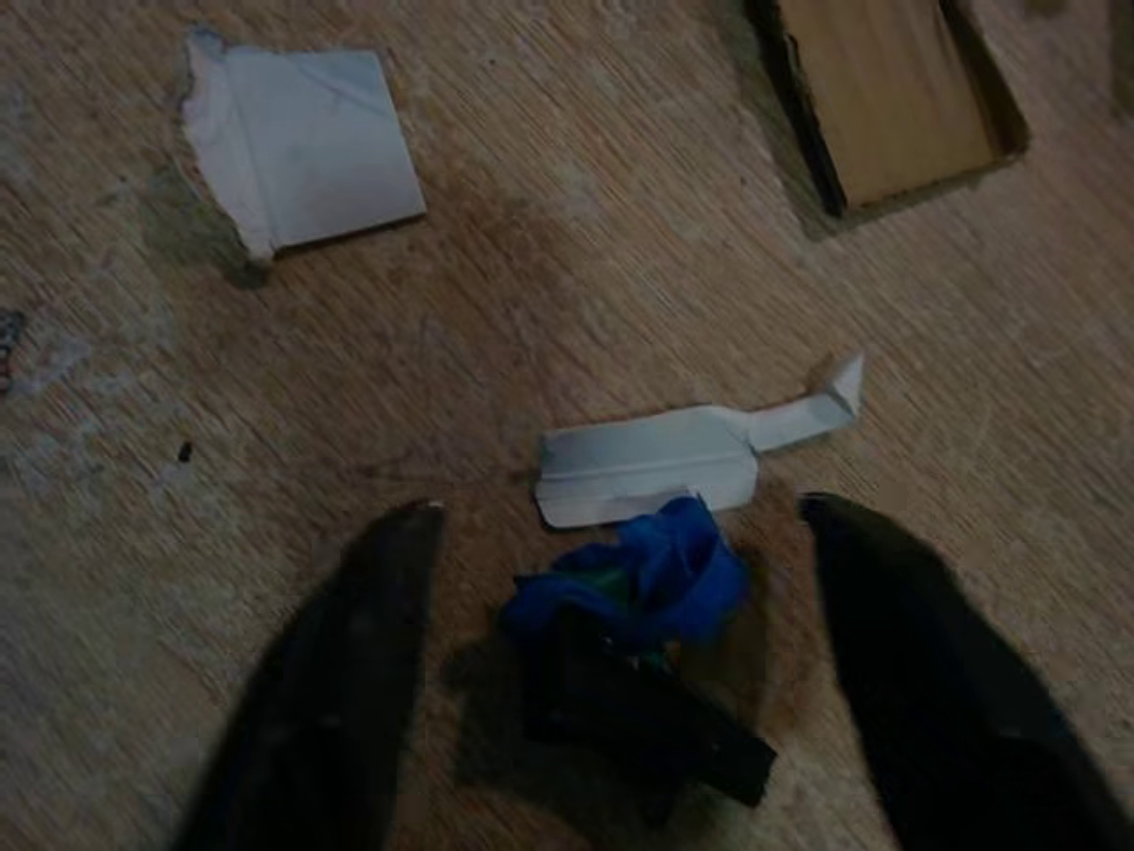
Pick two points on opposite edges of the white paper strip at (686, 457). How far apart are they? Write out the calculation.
Real span ≈ 5.8 cm
Edges: (536, 496), (856, 415)
Span in the image = √((856 - 536)² + (496 - 415)²) = 330 px
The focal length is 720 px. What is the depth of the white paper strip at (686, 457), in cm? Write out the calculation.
Distance = focal length × real span / span in the image = 720 × 5.8 / 330 = 12.7 cm
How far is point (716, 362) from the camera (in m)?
0.13
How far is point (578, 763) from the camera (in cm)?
11.3
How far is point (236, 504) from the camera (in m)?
0.11
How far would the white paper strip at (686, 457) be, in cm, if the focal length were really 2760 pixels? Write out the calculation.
Distance = focal length × real span / span in the image = 2760 × 5.8 / 330 = 48.5 cm
